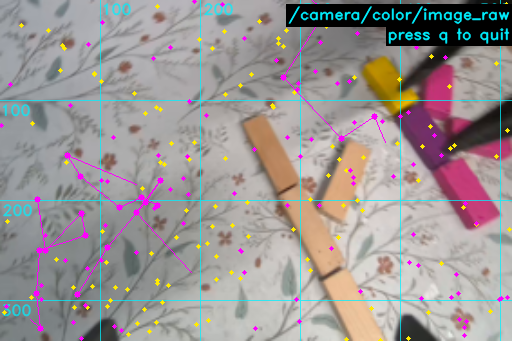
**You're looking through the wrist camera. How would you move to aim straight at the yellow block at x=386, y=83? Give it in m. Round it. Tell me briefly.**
Slide 0.14 m to the right and 0.00 m up.

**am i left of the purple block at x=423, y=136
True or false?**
True

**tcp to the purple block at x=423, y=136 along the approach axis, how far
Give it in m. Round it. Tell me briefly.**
About 0.23 m.

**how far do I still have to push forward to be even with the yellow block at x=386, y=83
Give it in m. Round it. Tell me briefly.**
About 0.27 m.

